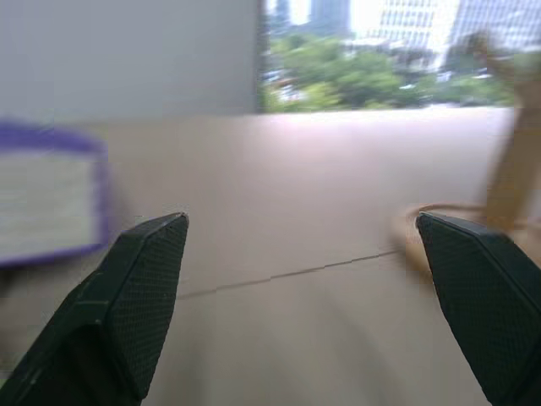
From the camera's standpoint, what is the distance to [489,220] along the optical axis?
0.228 meters

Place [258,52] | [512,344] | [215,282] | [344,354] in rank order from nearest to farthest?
[512,344] < [344,354] < [215,282] < [258,52]

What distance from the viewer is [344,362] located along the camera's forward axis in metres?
0.153

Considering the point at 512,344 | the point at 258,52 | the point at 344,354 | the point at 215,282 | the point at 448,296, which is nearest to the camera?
the point at 512,344

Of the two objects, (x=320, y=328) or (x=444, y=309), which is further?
(x=320, y=328)

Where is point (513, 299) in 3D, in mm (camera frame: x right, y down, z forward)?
(45, 18, 61)

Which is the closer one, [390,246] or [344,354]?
[344,354]

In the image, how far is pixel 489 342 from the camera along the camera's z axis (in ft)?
0.225

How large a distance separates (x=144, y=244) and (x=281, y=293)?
0.440ft

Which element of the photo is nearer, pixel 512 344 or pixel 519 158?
pixel 512 344

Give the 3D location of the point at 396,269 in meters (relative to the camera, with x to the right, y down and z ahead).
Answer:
(0.080, 0.044, 0.216)

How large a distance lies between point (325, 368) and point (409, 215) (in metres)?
0.148

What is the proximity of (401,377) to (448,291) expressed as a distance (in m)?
0.079

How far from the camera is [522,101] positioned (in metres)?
0.193

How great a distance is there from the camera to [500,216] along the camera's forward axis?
0.738 feet

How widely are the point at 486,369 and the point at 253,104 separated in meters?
0.785

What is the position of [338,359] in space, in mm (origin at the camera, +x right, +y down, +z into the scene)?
(30, 74, 154)

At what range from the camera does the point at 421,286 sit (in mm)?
201

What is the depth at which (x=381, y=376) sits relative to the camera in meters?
0.144

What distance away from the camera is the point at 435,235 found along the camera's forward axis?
91mm

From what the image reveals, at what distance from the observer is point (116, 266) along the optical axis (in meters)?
0.066

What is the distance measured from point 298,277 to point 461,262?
5.39 inches
